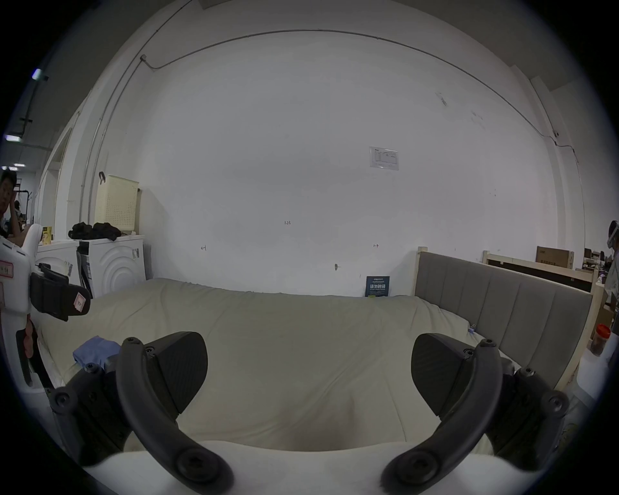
**Question:** Depth-wise, how much farther is point (392, 232) than point (444, 318)? Give it in inches. Just the number.
**Answer:** 21

**Question:** Guess how far point (439, 182) is from the lens. Give it in inches. Just the number.
**Answer:** 45

**Question:** Can you estimate how far point (396, 171) is from point (392, 232)? Give it in inches. Just the number.
**Answer:** 17

**Question:** From point (337, 108), how far is point (301, 98)? Give it in inches. Just the number.
**Answer:** 12

**Question:** the camera and point (396, 171) more than 80 in apart? Return a boolean.
**Answer:** False

**Question:** What distance separates point (391, 215) from the camera? Give it in inches. Just the number.
**Answer:** 47

**Question:** Give me the direct distance from point (391, 215) to point (439, 182). Give it in inches. Just the number.
**Answer:** 21

